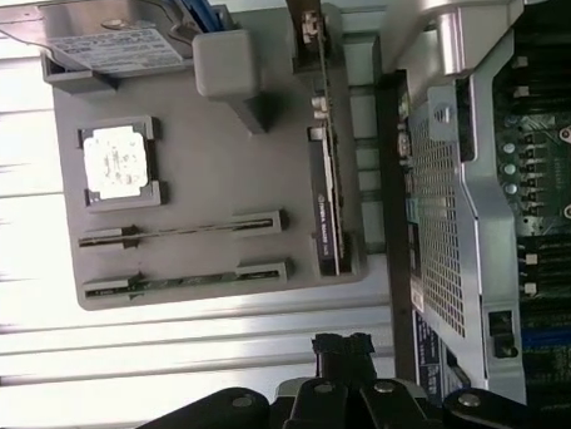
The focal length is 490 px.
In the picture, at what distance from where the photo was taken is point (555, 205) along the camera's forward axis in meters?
0.342

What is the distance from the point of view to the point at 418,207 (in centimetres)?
31.0

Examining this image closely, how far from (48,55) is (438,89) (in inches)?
9.08

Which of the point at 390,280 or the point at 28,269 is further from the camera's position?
the point at 28,269

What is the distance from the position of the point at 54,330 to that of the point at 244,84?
0.887ft

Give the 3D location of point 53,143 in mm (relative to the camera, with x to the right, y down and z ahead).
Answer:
(-174, -53, 380)

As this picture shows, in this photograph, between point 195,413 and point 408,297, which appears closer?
point 195,413

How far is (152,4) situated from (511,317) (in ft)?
0.712

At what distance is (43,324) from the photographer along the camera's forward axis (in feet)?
1.277

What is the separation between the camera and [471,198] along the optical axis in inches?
8.13

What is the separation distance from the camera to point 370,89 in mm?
368

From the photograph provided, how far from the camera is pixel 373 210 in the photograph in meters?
0.368

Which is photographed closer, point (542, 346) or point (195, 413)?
point (195, 413)

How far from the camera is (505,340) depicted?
201 millimetres

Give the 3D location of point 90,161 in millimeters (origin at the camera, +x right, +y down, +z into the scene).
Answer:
(-137, -38, 356)

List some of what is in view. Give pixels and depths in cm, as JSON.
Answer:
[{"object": "square processor chip", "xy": [117, 162], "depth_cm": 35.5}, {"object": "upright expansion card", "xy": [324, 147], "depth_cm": 28.7}, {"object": "silver hard drive", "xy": [90, 15], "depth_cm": 24.4}]

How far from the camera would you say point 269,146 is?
360 millimetres

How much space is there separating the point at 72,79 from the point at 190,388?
0.237 metres
